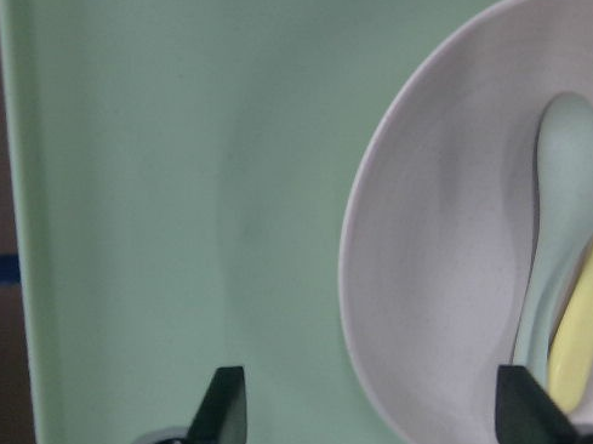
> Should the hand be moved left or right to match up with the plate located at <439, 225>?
The plate located at <439, 225>? right.
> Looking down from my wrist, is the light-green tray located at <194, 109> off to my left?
yes
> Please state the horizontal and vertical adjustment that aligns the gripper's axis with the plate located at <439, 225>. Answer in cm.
Move the gripper 3.1cm right and 3.6cm up.
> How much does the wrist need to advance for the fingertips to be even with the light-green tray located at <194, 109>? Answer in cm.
That'd be 4.4cm.
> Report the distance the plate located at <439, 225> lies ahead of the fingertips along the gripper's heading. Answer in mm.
78mm.
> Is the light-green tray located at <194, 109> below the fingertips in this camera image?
No.
